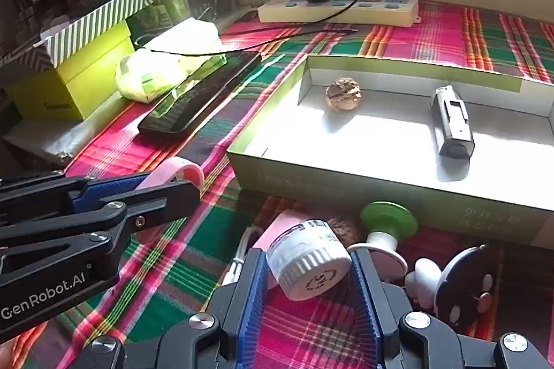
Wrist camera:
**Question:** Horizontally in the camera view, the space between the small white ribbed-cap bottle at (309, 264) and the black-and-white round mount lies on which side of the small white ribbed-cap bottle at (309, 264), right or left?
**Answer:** right

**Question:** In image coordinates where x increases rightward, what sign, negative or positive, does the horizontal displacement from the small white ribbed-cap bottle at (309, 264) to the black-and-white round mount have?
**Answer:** positive

